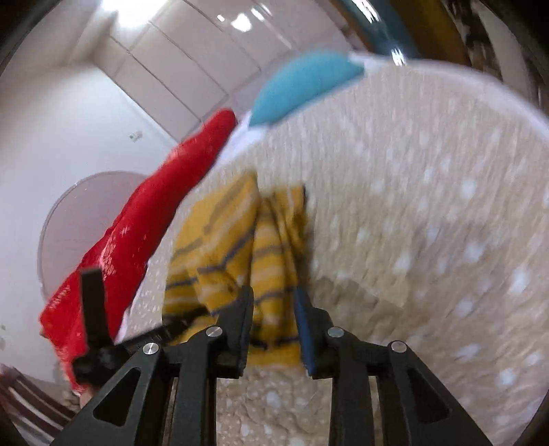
Along the camera's viewing axis, the surface at (130, 286) is 52 centimetres out.
Along the camera's viewing axis, the surface at (112, 291) is 47 centimetres out.
Along the camera's viewing axis, the surface at (153, 313) is 35 centimetres out.
Along the camera's viewing axis, the surface at (238, 250) is 18 centimetres out.
Along the camera's viewing axis, the surface at (190, 195) is 66 centimetres out.
Along the camera's viewing axis, the surface at (365, 86) is 36 centimetres out.
Taking depth into account, the surface at (238, 250) and the surface at (112, 291) are 54 centimetres apart.
